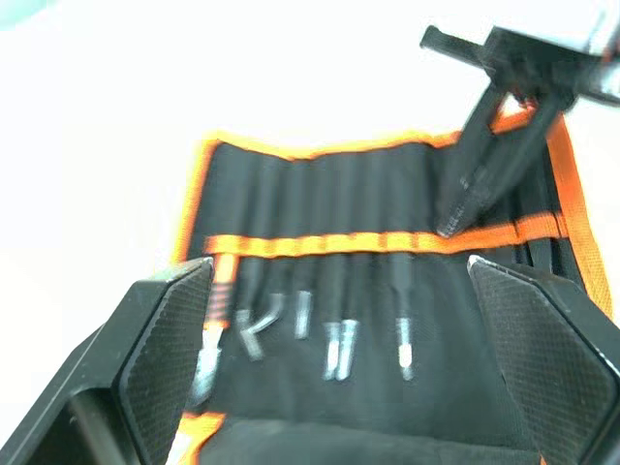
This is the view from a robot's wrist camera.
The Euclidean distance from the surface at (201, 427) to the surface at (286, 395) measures 4 cm.
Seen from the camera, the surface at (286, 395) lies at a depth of 19 cm.
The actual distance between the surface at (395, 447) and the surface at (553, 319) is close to 12 cm.
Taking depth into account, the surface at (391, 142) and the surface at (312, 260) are 8 cm apart.
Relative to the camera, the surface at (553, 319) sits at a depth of 7 cm.
